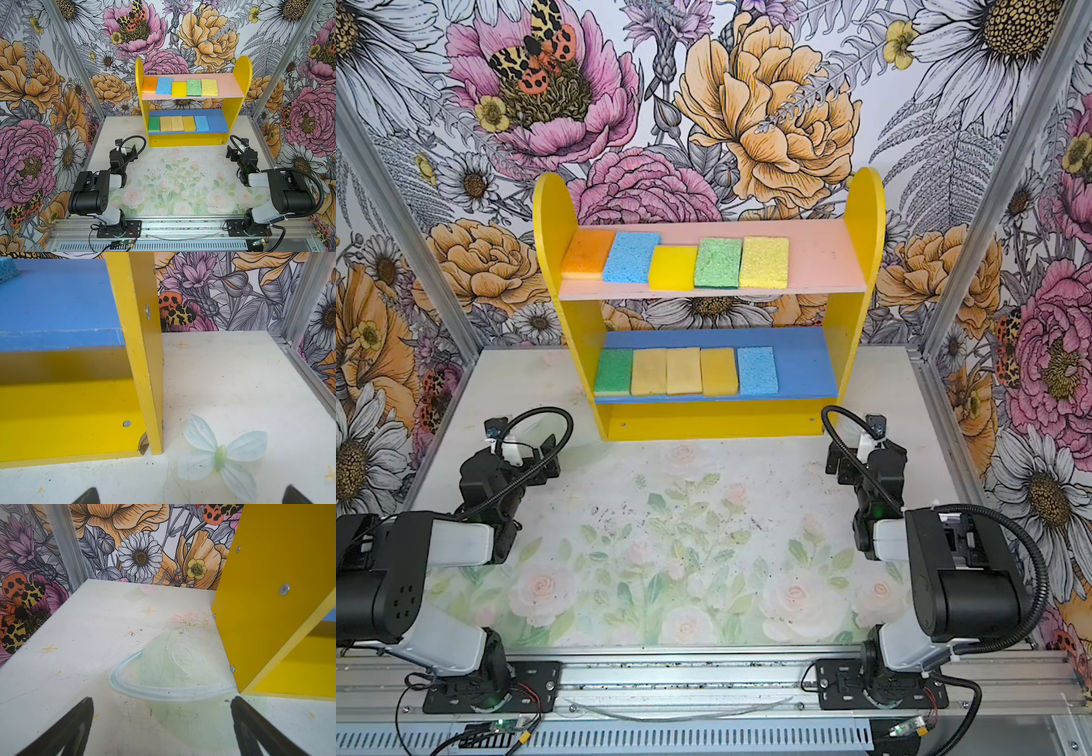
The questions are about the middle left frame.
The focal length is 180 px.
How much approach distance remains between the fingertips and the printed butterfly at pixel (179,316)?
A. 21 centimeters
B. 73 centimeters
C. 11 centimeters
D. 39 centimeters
D
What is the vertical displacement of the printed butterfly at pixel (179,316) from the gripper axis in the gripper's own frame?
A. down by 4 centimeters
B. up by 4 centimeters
B
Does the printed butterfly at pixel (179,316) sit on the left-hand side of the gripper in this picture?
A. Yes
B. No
A
